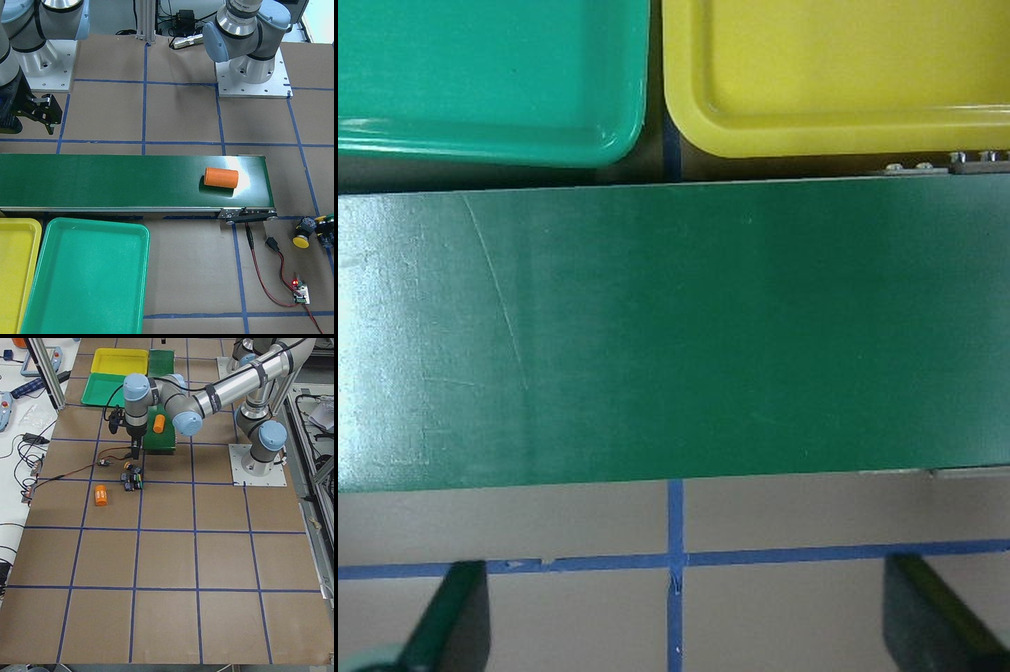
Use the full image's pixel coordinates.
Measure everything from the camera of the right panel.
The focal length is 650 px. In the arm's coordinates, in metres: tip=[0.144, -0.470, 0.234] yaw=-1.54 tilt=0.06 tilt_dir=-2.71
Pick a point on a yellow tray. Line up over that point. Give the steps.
Yellow tray: at (870, 86)
Spot straight below the gripper: (649, 394)
Error right in the image ≈ 0.127 m
Error up in the image ≈ 0.158 m
Image right, in the arm's axes = (cos(yaw), sin(yaw)) = (cos(-1.54), sin(-1.54)) = (0.031, -1.000)
Image up, in the arm's axes = (-sin(yaw), cos(yaw)) = (1.000, 0.031)
Move = error right × image right + error up × image up = 0.127 × (0.031, -1.000) + 0.158 × (1.000, 0.031) = (0.162, -0.122) m
New position = tip + move = (0.144, -0.470) + (0.162, -0.122) = (0.306, -0.592) m
Length of the move = √(0.162² + (-0.122)²) = 0.203 m
Lined up already (within 0.02 m)? 0.203 ≥ 0.02, so no
